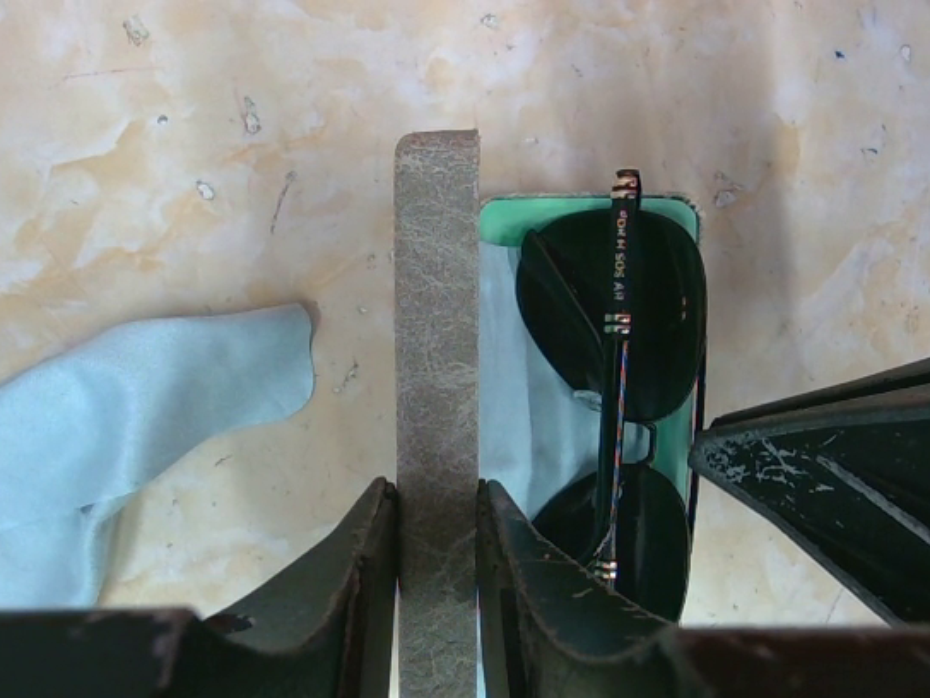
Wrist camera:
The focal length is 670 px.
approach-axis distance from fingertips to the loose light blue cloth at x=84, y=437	3cm.
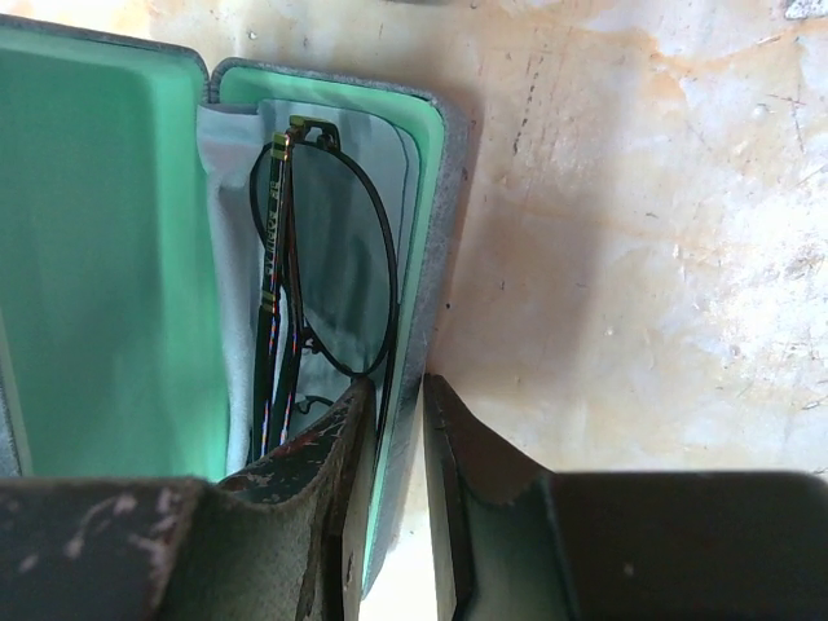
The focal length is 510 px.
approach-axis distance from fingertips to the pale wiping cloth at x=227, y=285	2cm.
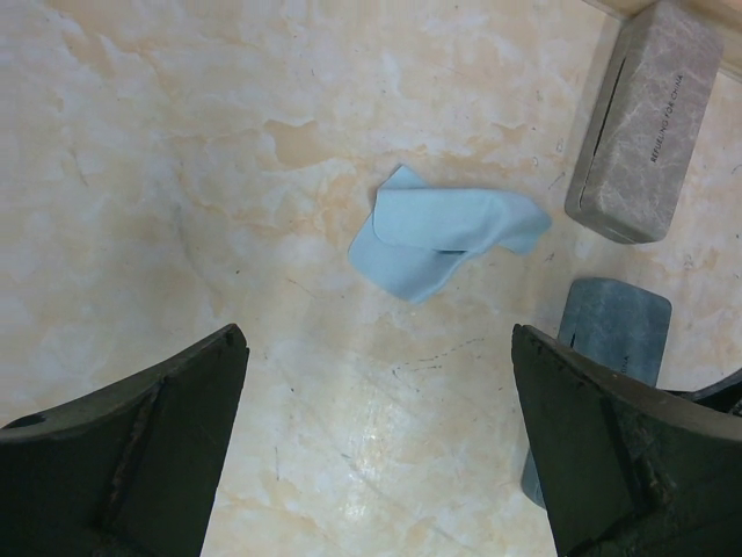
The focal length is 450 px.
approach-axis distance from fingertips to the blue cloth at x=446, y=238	12cm.
